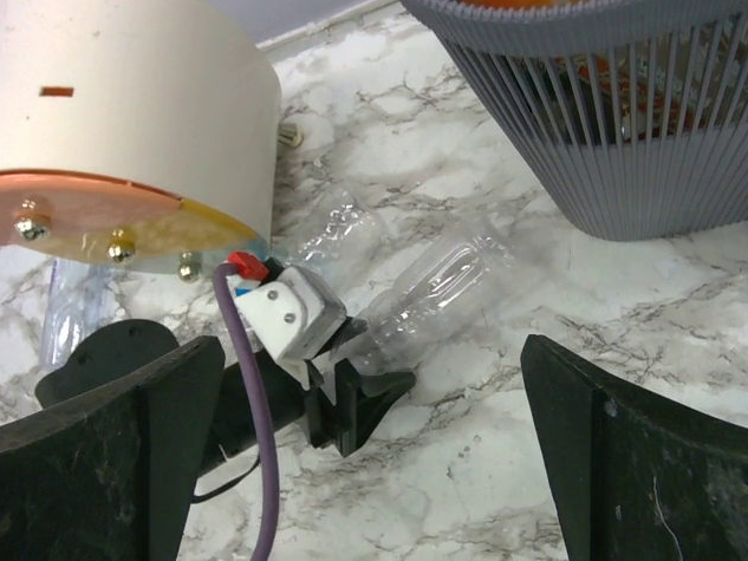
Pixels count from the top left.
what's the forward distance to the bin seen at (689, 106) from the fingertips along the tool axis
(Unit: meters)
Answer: 0.08m
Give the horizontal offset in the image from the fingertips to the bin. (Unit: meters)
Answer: right by 0.11m
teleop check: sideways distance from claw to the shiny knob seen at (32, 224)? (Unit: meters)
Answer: left by 0.25m
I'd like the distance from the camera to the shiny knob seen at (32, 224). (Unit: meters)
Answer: 0.36m
